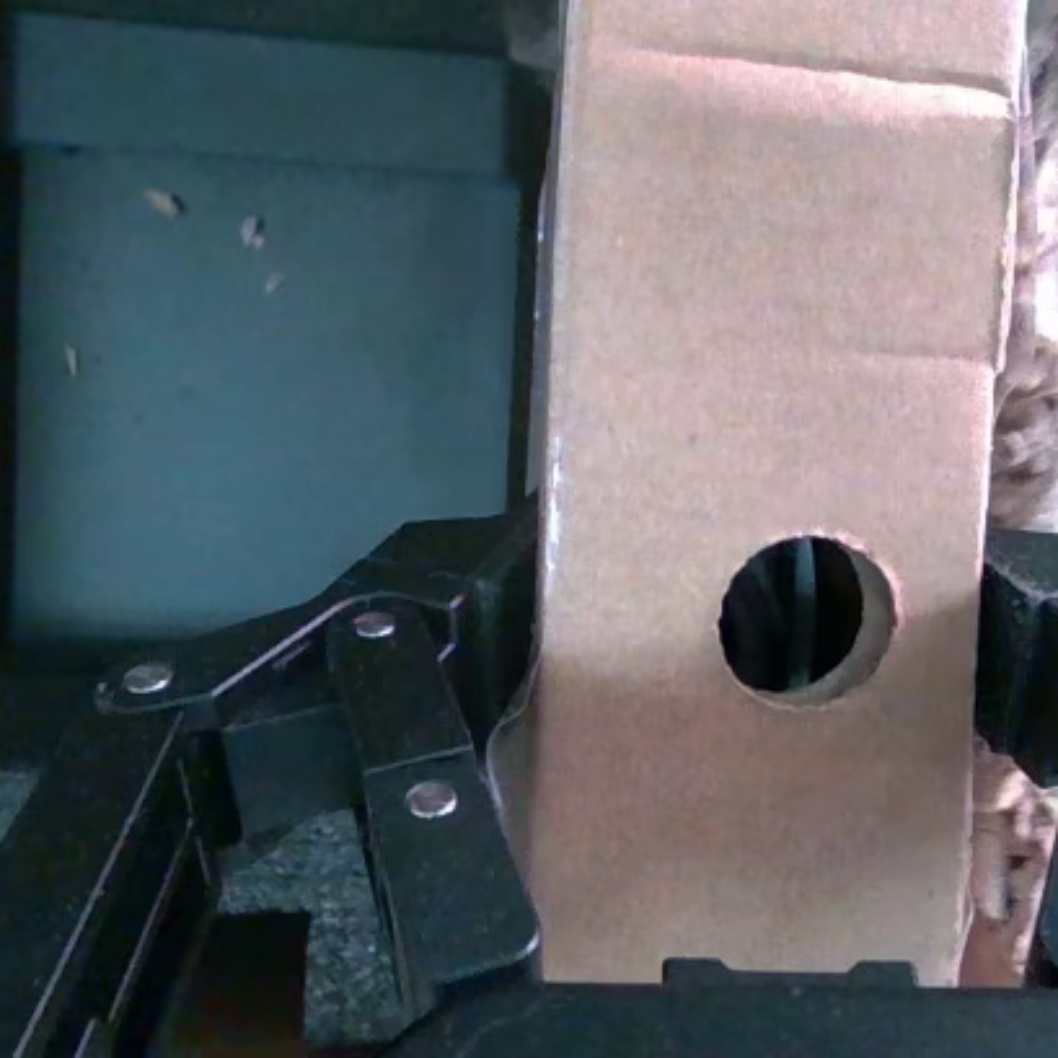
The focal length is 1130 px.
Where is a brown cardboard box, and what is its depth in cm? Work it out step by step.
Location: (785, 179)
Endpoints: (549, 388), (988, 414)
Size in pixels = √((988 − 549)² + (414 − 388)²) = 440 px
Physical size ≈ 5.0 cm
Depth = focal length × physical size ÷ size in pixels = 1130 × 5.0 ÷ 440 = 12.8 cm
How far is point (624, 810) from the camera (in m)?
0.127
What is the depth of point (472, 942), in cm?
7.5
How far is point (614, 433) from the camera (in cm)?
12.5
